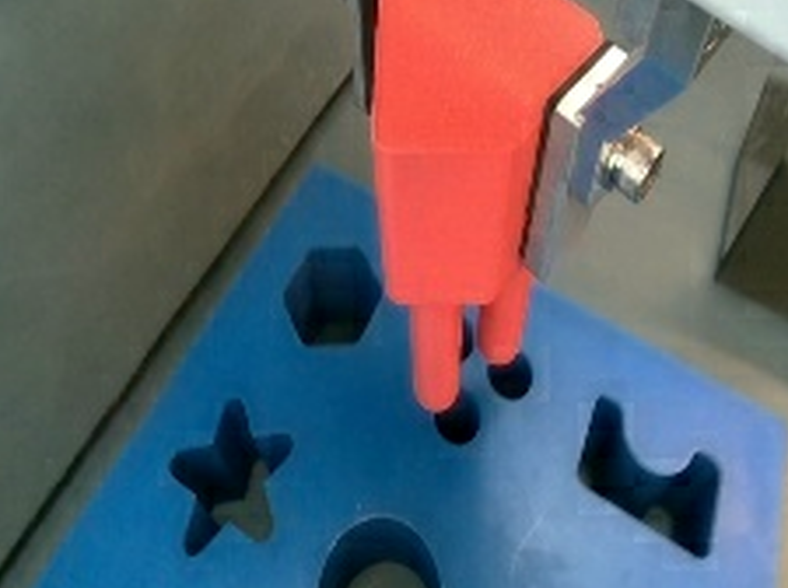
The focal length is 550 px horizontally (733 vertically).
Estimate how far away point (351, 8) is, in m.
0.145
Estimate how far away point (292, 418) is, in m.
0.218
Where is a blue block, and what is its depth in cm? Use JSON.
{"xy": [604, 533], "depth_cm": 20.1}
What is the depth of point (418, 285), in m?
0.134
